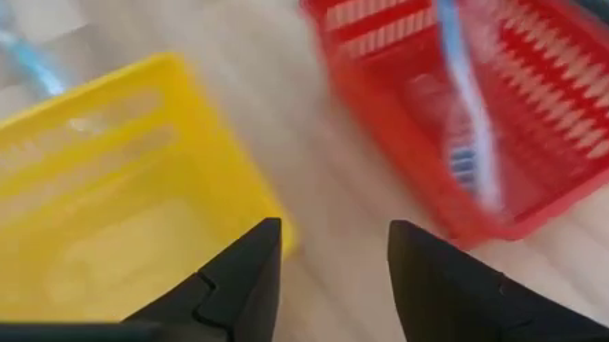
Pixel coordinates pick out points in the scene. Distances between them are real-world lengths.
**Please give distance of point (259, 285) from point (66, 150). Tell me briefly.**
169 mm

**between point (297, 37) and point (344, 316) which is further from camera
Tell me briefly.**
point (297, 37)

**camera to point (66, 150) distance pls
Tell me briefly.**
Estimated at 205 mm.

**What depth would a depth sensor at the camera report for point (48, 26)? Tell me briefly.**
Roughly 297 mm from the viewpoint.

